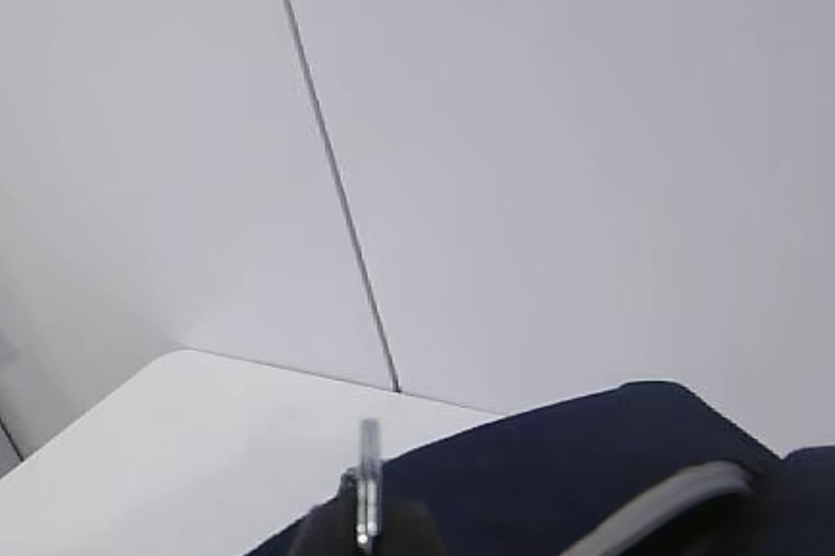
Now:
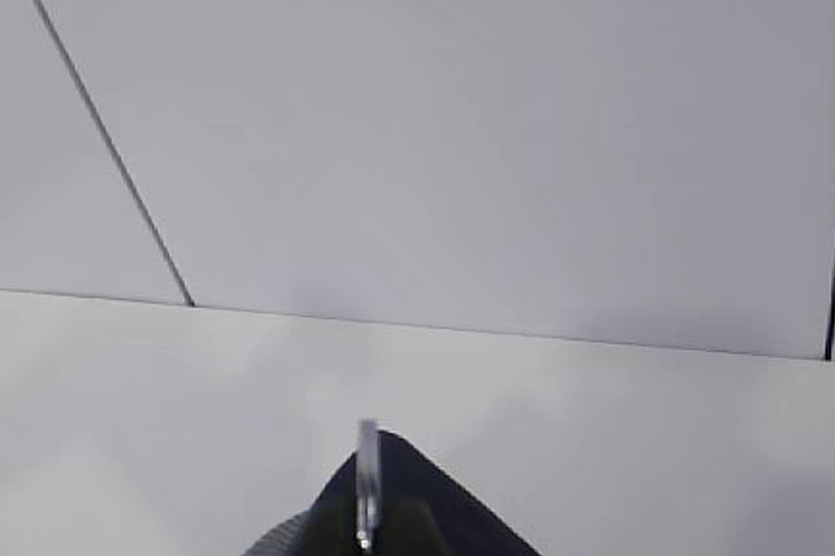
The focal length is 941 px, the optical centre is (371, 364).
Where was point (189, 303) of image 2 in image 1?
[396, 389]
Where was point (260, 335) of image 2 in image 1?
[461, 426]
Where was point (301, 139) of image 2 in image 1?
[531, 240]
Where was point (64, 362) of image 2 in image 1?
[273, 429]
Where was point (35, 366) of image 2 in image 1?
[246, 429]
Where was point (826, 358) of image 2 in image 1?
out of view
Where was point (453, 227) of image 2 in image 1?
[674, 339]
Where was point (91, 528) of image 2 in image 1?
out of view
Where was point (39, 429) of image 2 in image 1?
[244, 487]
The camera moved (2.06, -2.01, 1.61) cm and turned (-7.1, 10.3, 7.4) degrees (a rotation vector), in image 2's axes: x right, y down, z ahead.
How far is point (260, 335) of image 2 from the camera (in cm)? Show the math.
In image 1: (461, 426)
Lens distortion: small
With the camera's turn undone = (461, 426) rotated by (7.1, -10.3, -7.4) degrees = (291, 308)
Parallax in x = 291 - 260 = 31 px
Pixels from centre = 291 - 371 = -80 px
Depth = (focal length * move right - pixels from centre * move ahead) / parallax = (941 * 2.06 - (-80) * 1.61) / 31 = (1938.46 - (-128.8)) / 31 = 2067.26 / 31 = 66.7 cm
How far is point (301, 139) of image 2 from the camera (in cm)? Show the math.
In image 1: (531, 240)
Lens distortion: small
With the camera's turn undone = (531, 240) rotated by (7.1, -10.3, -7.4) degrees = (337, 112)
Parallax in x = 337 - 301 = 36 px
Pixels from centre = 337 - 371 = -34 px
Depth = (focal length * move right - pixels from centre * move ahead) / parallax = (941 * 2.06 - (-34) * 1.61) / 36 = (1938.46 - (-54.74)) / 36 = 1993.2 / 36 = 55.4 cm
